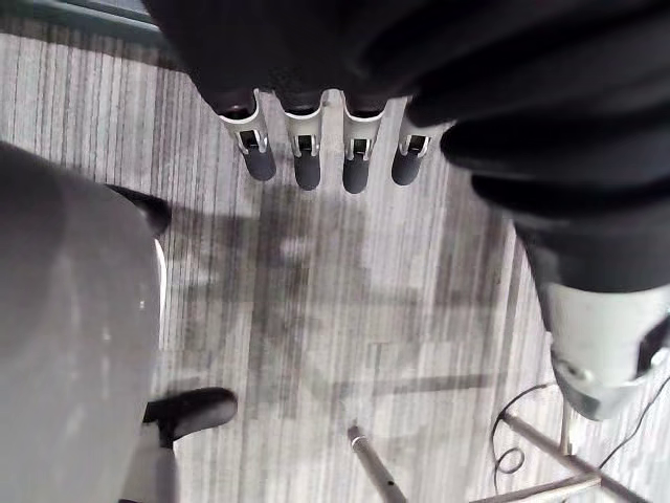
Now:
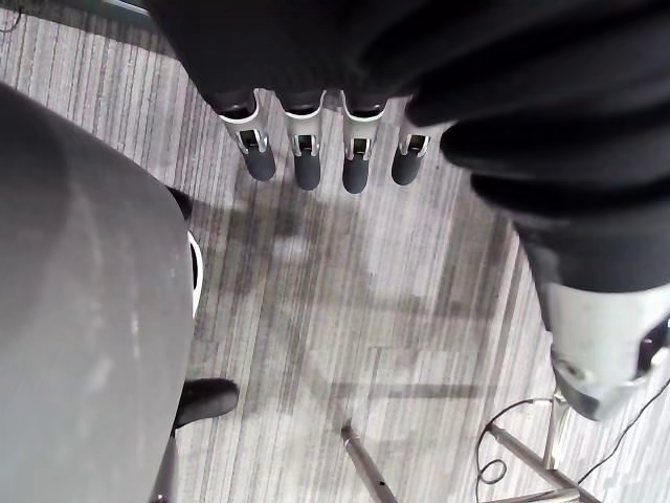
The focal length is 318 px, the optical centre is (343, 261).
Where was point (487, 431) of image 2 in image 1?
[500, 419]
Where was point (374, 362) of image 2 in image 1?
[375, 358]
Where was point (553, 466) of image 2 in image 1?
[571, 452]
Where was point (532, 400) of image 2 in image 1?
[545, 385]
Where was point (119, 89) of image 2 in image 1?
[87, 99]
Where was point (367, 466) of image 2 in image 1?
[376, 466]
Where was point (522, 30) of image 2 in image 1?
on the gripper
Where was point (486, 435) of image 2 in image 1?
[500, 424]
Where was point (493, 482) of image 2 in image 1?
[511, 471]
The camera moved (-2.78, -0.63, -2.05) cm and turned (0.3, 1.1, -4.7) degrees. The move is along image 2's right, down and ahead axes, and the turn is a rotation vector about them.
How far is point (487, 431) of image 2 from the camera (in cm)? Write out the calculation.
In image 1: (500, 419)
Lens distortion: small
Corrected for the turn = (500, 419) rotated by (-0.3, -1.1, 4.7) degrees = (479, 432)
Disparity in x = 479 - 487 = -8 px, too small to triangulate
Estimated depth ≈ 77.1 cm
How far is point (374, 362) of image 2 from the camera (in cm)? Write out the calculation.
In image 1: (375, 358)
Lens distortion: small
Corrected for the turn = (375, 358) rotated by (-0.3, -1.1, 4.7) degrees = (361, 362)
Disparity in x = 361 - 374 = -13 px
Pixels from centre = 361 - 343 = 18 px
Depth = (focal length × move right - pixels from centre × move ahead) / disparity = (318 × (-2.78) - 18 × (-2.05)) / (-13) = (-884.04 - (-36.9)) / (-13) = -847.14 / (-13) = 65.2 cm
